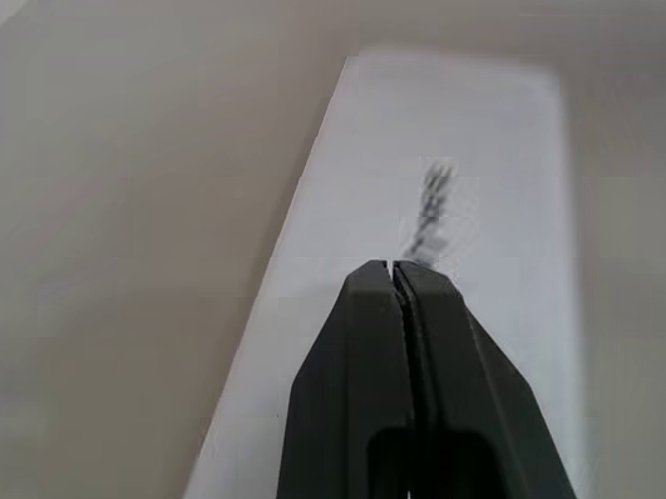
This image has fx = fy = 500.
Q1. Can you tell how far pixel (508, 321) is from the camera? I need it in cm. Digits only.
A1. 11.7

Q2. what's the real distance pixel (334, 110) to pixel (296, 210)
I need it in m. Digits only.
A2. 0.041

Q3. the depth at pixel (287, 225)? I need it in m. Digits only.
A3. 0.135

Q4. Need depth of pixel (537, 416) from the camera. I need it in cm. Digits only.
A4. 6.0

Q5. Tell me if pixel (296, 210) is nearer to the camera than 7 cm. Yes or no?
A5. No

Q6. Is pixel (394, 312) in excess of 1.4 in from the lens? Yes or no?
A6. Yes

